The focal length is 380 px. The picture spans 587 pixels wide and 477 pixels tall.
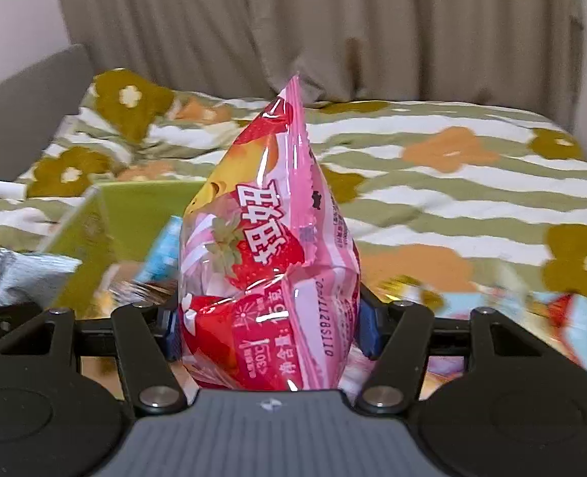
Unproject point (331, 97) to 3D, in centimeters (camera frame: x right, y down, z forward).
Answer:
(13.8, -48.9, 126.4)

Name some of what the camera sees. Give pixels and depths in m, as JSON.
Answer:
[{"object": "pink strawberry bag", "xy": [270, 250], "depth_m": 0.110}]

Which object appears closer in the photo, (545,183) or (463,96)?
(545,183)

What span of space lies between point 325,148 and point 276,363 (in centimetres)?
99.4

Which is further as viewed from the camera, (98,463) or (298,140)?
(298,140)

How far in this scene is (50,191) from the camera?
37.32 inches

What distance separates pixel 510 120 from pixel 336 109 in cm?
58.1

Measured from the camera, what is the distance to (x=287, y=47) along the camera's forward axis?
1.187m

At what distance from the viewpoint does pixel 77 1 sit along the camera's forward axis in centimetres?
120.7

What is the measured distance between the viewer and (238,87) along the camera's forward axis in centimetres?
141.7

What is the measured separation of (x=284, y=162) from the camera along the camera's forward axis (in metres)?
0.115

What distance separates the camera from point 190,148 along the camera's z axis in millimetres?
1094

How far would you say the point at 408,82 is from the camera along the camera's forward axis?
47.48 inches

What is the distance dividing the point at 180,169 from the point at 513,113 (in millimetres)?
1101

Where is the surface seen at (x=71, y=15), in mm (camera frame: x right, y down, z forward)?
(-981, -973, 1254)

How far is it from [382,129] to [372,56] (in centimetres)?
30.6

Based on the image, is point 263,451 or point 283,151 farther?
point 283,151

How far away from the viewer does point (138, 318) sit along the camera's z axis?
0.088m
